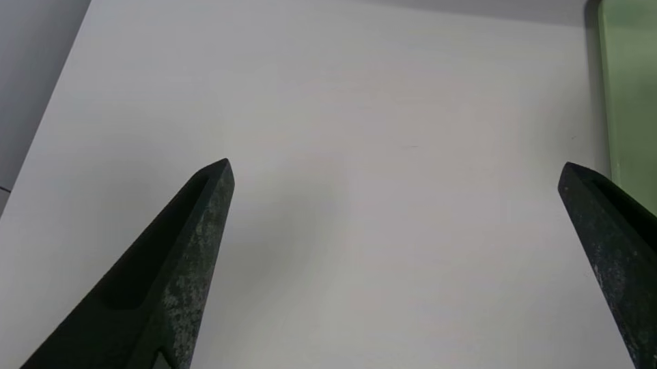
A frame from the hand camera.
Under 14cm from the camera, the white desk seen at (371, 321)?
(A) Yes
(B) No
(B)

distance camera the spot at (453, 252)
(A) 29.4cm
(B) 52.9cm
(A)

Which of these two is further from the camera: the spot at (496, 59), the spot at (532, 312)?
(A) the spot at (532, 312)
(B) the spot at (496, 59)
(B)

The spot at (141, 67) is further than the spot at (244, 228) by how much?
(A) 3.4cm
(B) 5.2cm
(B)

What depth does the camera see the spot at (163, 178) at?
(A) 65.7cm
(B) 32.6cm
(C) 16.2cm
(B)

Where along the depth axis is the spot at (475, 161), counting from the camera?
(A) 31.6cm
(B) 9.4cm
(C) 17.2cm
(A)

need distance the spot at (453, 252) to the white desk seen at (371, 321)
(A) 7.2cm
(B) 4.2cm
(A)

